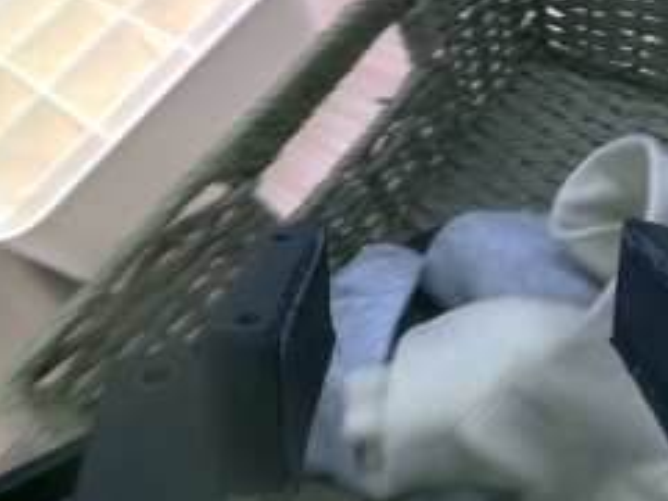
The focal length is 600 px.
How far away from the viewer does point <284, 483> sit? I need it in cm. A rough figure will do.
I'd estimate 8 centimetres.
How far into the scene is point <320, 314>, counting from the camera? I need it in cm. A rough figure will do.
Point <320, 314> sits about 9 centimetres away.
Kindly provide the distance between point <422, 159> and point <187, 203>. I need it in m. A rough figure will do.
It comes to 0.12 metres.
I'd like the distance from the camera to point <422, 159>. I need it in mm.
The depth is 266 millimetres.
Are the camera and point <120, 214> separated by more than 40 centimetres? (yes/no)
No
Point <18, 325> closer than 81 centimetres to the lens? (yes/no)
Yes
